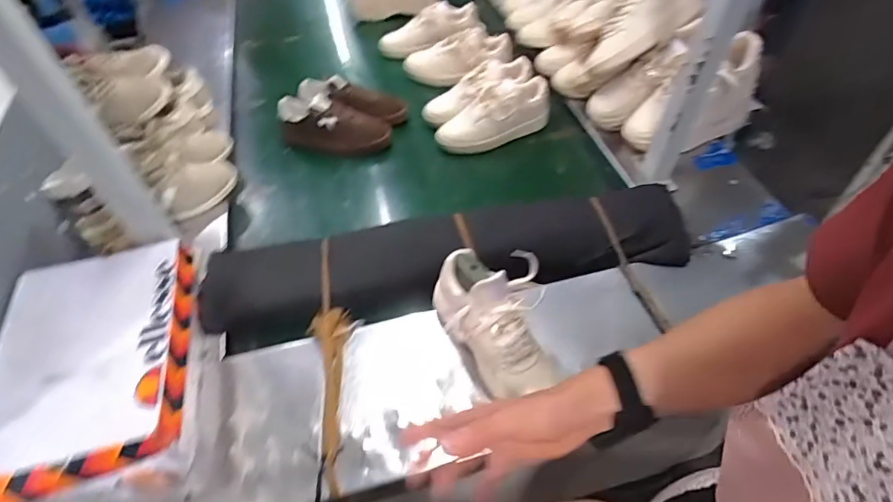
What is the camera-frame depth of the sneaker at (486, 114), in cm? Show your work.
Edge pixels: (435, 140), (549, 94)
Physical size across the view ≈ 27.5 cm
Size in the image = √((549 − 435)² + (140 − 94)²) = 123 px
Focal length ≈ 500 px
Depth = focal length × physical size / size in the image = 500 × 27.5 / 123 = 111.8 cm
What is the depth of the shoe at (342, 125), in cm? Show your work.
Edge pixels: (277, 115), (392, 139)
Physical size across the view ≈ 26.2 cm
Size in the image = √((392 − 277)² + (139 − 115)²) = 117 px
Depth = focal length × physical size / size in the image = 500 × 26.2 / 117 = 112.0 cm
